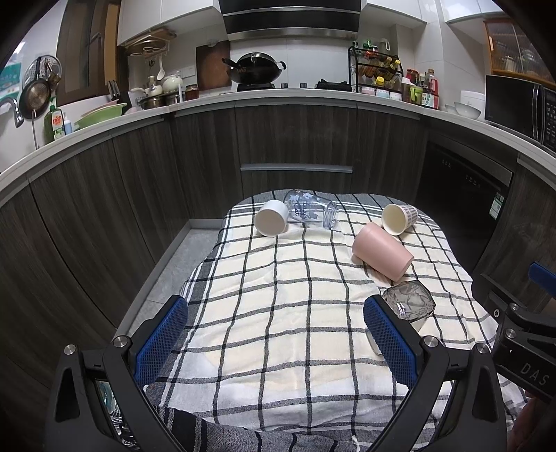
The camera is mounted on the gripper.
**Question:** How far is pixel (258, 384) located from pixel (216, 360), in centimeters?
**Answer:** 6.5cm

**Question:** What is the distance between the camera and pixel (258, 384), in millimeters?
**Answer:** I'd estimate 216mm.

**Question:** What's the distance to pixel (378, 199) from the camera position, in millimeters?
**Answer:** I'd say 610mm.

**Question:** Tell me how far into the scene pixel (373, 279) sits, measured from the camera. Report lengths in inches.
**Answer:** Maybe 14.0in.

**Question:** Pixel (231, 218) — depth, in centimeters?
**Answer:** Approximately 54.2cm.

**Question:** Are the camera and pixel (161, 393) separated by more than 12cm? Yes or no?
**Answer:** Yes.

